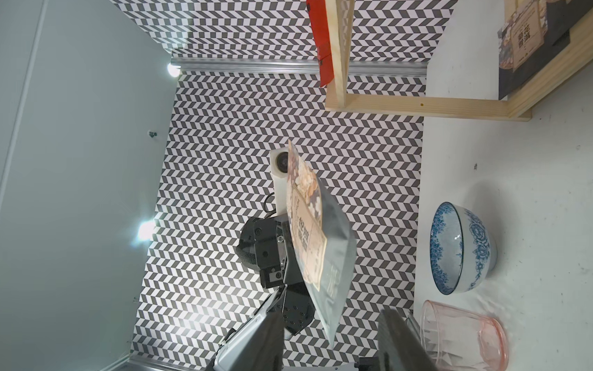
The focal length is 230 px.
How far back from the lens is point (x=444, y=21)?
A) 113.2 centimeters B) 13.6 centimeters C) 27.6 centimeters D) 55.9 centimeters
D
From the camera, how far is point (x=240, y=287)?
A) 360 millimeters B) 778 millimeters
B
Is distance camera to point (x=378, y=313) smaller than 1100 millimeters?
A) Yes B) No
A
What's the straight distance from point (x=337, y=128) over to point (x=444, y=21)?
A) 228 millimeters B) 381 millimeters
B
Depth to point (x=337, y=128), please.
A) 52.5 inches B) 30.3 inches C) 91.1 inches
B
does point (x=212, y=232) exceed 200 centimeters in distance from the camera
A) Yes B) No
B
